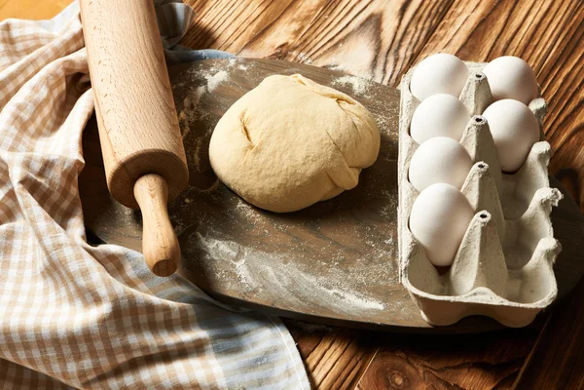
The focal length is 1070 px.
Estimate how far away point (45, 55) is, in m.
1.03
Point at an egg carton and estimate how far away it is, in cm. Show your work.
Pixel: (493, 230)
Opposite edges: (472, 62), (493, 318)
Span in the image = √((493 − 472)² + (318 − 62)²) = 257 px
Actual span ≈ 19.2 cm
Depth = focal length × actual span / span in the image = 1070 × 19.2 / 257 = 79.9 cm
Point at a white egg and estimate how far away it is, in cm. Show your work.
Pixel: (440, 221)
Opposite edges: (438, 265), (442, 183)
Span in the image = √((442 − 438)² + (265 − 183)²) = 82 px
Actual span ≈ 6.0 cm
Depth = focal length × actual span / span in the image = 1070 × 6.0 / 82 = 78.3 cm
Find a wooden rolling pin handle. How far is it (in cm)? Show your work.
Pixel: (157, 225)
Opposite edges: (148, 175), (165, 275)
Span in the image = √((165 − 148)² + (275 − 175)²) = 101 px
Actual span ≈ 7.9 cm
Depth = focal length × actual span / span in the image = 1070 × 7.9 / 101 = 83.7 cm
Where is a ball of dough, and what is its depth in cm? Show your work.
Pixel: (293, 144)
Opposite edges: (209, 154), (379, 133)
Span in the image = √((379 − 209)² + (154 − 133)²) = 171 px
Actual span ≈ 14.3 cm
Depth = focal length × actual span / span in the image = 1070 × 14.3 / 171 = 89.5 cm
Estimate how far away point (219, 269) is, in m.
0.88
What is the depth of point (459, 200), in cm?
79.1
